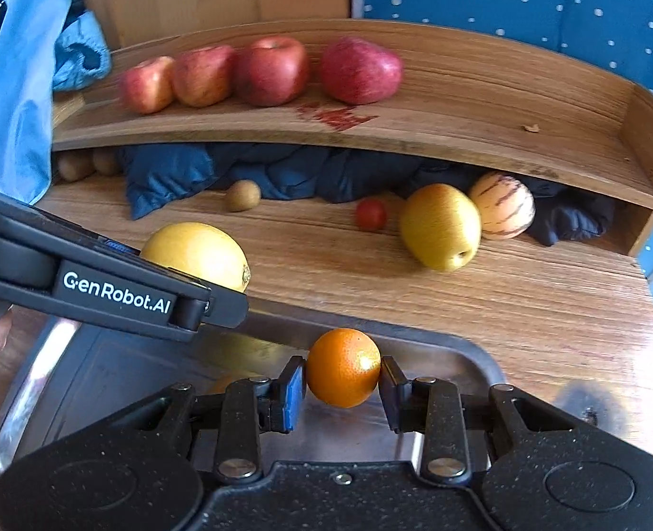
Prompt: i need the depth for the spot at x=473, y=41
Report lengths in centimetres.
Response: about 24.9 centimetres

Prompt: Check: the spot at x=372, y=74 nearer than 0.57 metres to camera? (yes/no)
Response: yes

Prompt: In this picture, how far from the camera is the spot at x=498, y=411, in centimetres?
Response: about 7.4 centimetres

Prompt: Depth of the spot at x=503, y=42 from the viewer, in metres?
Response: about 0.240 metres

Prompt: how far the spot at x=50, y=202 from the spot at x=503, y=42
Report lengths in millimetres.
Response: about 518 millimetres

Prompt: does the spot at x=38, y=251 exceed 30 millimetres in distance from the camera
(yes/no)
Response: yes

